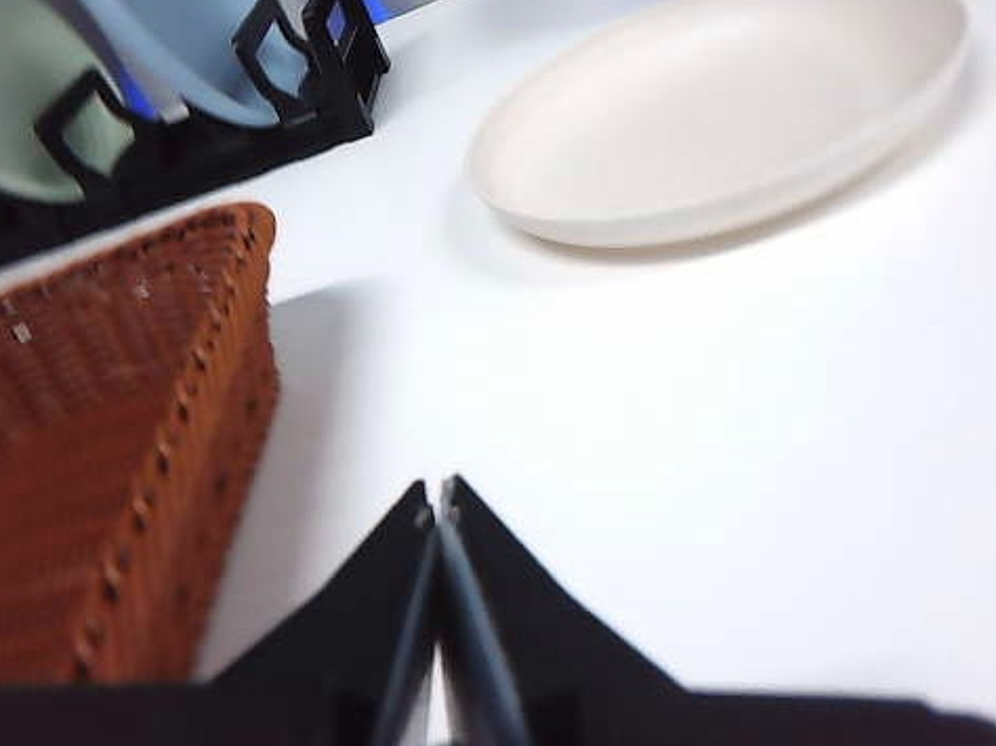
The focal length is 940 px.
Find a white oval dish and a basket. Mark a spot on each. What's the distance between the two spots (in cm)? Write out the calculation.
White oval dish: at (730, 97), depth ≈ 41.7 cm
Basket: at (5, 494), depth ≈ 39.2 cm
Difference across the image ≈ 35.1 cm
Depth difference = 41.7 - 39.2 = 2.5 cm
Total distance = sqrt(difference across the image^2 + depth difference^2) = sqrt(35.1^2 + 2.5^2) = 35.2 cm
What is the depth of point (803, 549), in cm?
23.2
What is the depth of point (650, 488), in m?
0.27
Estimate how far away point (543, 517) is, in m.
0.27
